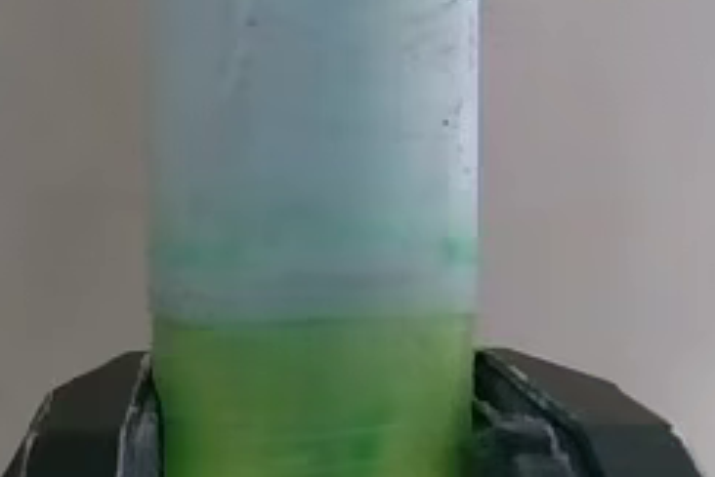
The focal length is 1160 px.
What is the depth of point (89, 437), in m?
0.076
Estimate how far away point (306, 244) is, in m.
0.083
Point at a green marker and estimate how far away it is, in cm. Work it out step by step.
Position in the image: (309, 168)
Opposite edges: (153, 174), (479, 174)
Size in pixels = 479 − 153 = 326 px
Physical size ≈ 2.4 cm
Distance = focal length × physical size / size in pixels = 1160 × 2.4 / 326 = 8.5 cm
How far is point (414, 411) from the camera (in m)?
0.085
